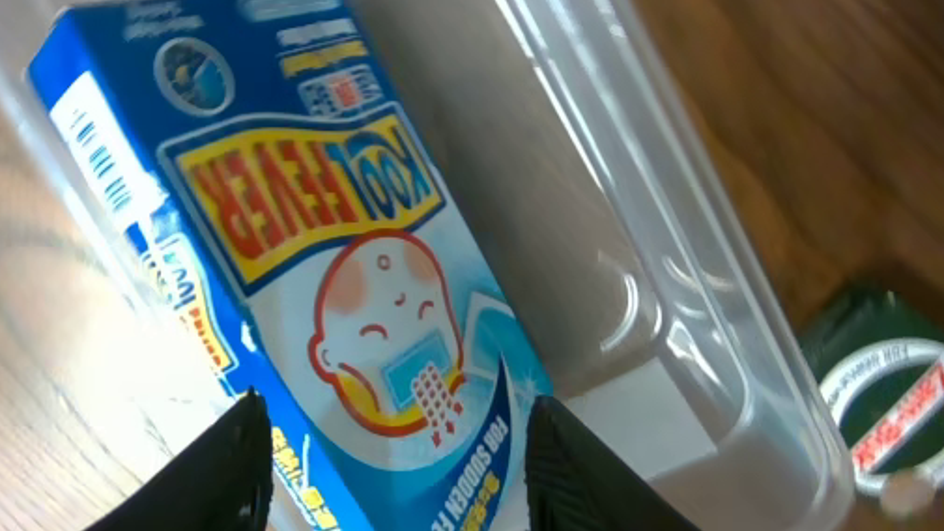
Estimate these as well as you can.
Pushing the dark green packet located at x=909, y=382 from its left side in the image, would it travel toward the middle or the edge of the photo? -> the edge
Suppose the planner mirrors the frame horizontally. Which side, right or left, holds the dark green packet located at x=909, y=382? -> left
